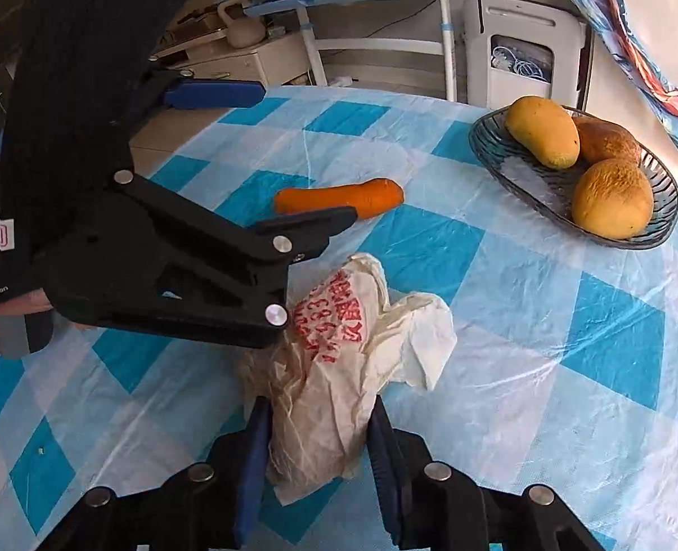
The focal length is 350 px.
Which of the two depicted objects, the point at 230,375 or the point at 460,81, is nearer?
the point at 230,375

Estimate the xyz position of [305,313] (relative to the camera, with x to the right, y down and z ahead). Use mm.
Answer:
(-11, 12, 113)

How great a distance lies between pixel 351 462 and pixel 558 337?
0.102 m

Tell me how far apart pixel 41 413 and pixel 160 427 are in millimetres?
107

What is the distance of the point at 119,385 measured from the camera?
15.0 cm

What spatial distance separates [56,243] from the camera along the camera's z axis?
2.93 inches

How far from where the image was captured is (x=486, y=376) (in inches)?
4.89

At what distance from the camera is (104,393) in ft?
0.487

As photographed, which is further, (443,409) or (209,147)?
(209,147)

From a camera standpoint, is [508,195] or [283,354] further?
[508,195]

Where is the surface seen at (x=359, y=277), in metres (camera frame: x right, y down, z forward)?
(0.007, 0.001, 0.119)

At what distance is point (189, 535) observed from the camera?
0.155 feet

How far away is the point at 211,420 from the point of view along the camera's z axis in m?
0.132

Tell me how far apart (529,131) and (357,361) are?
0.192 m

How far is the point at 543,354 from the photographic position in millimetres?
124

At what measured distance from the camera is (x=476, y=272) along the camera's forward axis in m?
0.156

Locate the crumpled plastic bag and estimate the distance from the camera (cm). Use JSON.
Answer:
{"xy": [348, 362], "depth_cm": 10.3}

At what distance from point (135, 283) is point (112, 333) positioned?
0.397 ft
